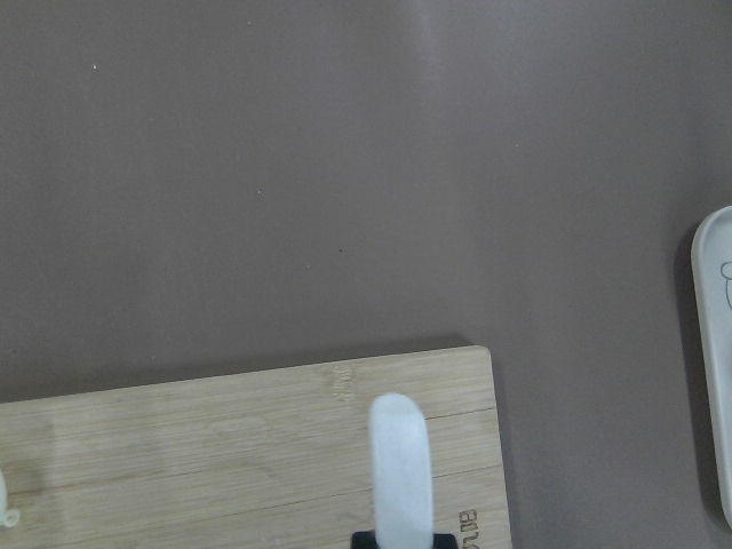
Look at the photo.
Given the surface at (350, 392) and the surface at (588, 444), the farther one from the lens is the surface at (588, 444).
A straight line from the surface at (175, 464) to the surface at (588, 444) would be 23.4 cm long.
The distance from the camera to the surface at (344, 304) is 29.1 cm.
